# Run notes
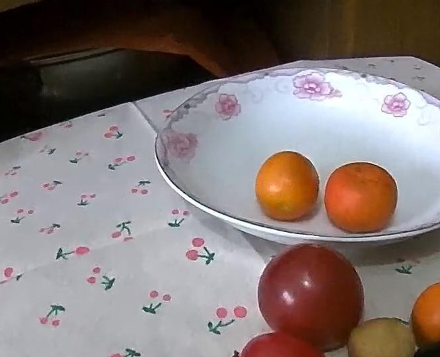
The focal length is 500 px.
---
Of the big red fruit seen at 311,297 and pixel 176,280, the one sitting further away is pixel 176,280.
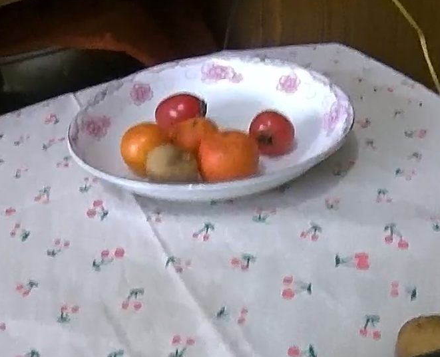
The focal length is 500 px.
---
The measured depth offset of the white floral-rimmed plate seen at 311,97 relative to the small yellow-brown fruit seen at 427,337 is 0.195 metres.
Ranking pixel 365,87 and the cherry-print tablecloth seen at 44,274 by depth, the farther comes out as pixel 365,87.
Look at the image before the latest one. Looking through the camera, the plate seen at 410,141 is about 0.300 metres away.
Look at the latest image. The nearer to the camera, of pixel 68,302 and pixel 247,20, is pixel 68,302.
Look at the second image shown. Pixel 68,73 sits 0.511 metres from the camera.
